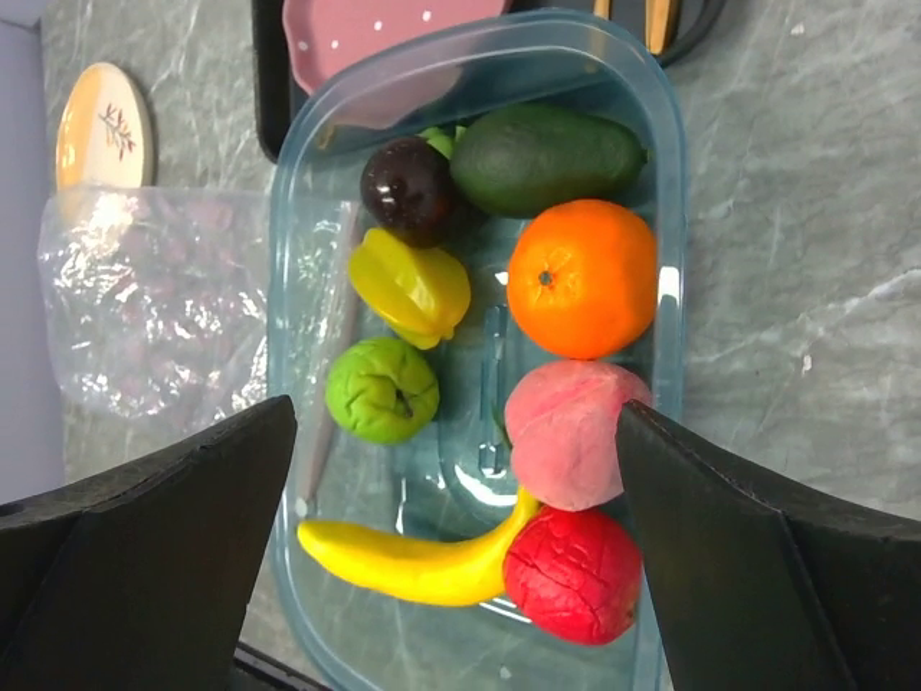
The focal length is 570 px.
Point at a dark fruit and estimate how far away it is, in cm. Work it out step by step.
Position in the image: (410, 195)
Edge pixels: (371, 156), (455, 225)
Size in pixels = √((455 - 371)² + (225 - 156)²) = 109 px
Physical size ≈ 6.2 cm
Depth = focal length × physical size / size in pixels = 570 × 6.2 / 109 = 32.4 cm
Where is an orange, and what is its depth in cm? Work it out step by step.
Position in the image: (580, 291)
Edge pixels: (582, 200), (582, 359)
Size in pixels = 359 - 200 = 159 px
Physical size ≈ 7.3 cm
Depth = focal length × physical size / size in pixels = 570 × 7.3 / 159 = 26.2 cm
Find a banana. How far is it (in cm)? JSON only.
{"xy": [446, 575], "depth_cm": 32.8}
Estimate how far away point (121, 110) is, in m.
0.586
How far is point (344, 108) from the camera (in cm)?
32.0
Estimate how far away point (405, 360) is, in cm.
34.3
